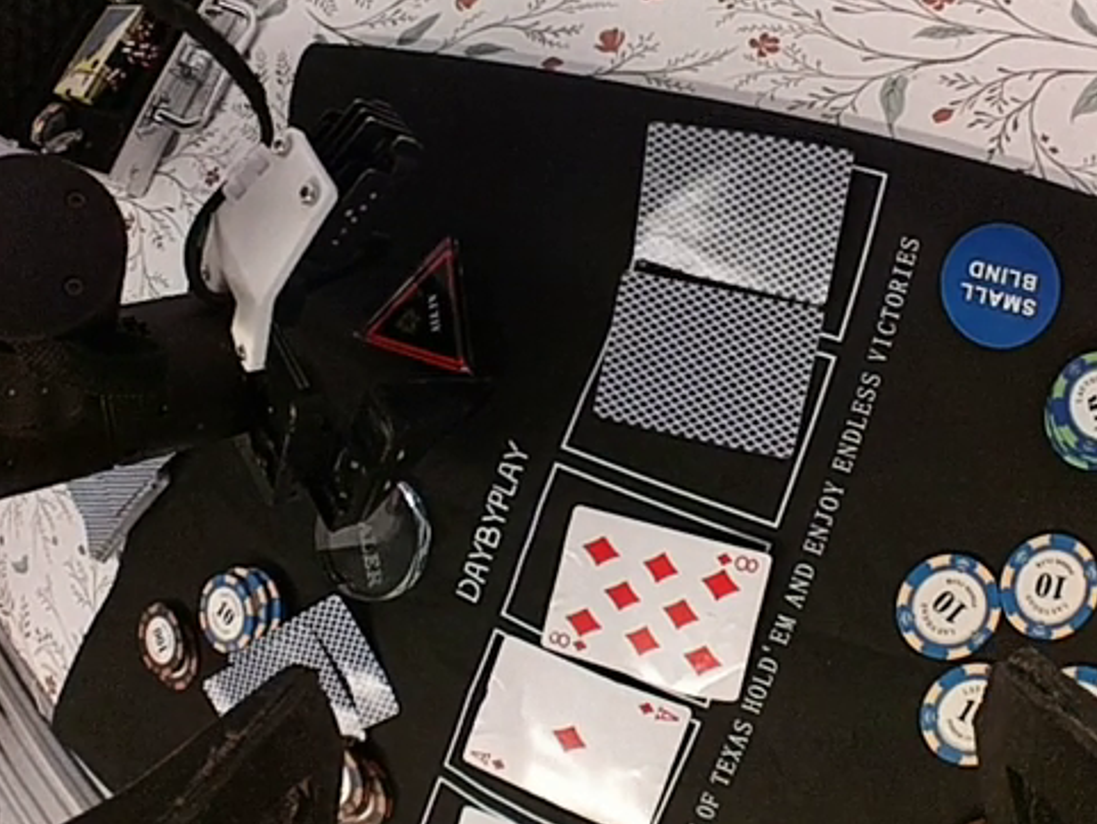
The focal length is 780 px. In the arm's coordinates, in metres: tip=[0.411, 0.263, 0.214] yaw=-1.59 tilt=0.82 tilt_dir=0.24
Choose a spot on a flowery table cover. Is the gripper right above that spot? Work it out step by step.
Flowery table cover: pixel (1022, 28)
Going straight down, the gripper lands at: (801, 620)
Error right in the image ~ 0.130 m
Error up in the image ~ 0.251 m
Image right, in the arm's axes = (cos(yaw), sin(yaw)) = (cos(-1.59), sin(-1.59)) = (-0.019, -1.000)
Image up, in the arm's axes = (-sin(yaw), cos(yaw)) = (1.000, -0.019)
Move = error right * image right + error up * image up = 0.130 * (-0.019, -1.000) + 0.251 * (1.000, -0.019) = (0.249, -0.135) m
New position = tip + move = (0.411, 0.263) + (0.249, -0.135) = (0.660, 0.128) m
Length of the move = sqrt(0.249**2 + (-0.135)**2) = 0.283 m
Lined up (within 0.02 m)? 0.283 >= 0.02, so no
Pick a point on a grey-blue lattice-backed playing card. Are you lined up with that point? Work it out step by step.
Grey-blue lattice-backed playing card: pixel (708, 364)
Going straight down, the gripper lands at: (801, 620)
Error right in the image ~ -0.032 m
Error up in the image ~ 0.103 m
Image right, in the arm's axes = (cos(yaw), sin(yaw)) = (cos(-1.59), sin(-1.59)) = (-0.019, -1.000)
Image up, in the arm's axes = (-sin(yaw), cos(yaw)) = (1.000, -0.019)
Move = error right * image right + error up * image up = -0.032 * (-0.019, -1.000) + 0.103 * (1.000, -0.019) = (0.104, 0.030) m
New position = tip + move = (0.411, 0.263) + (0.104, 0.030) = (0.515, 0.293) m
Length of the move = sqrt(0.104**2 + 0.030**2) = 0.108 m
Lined up (within 0.02 m)? 0.108 >= 0.02, so no
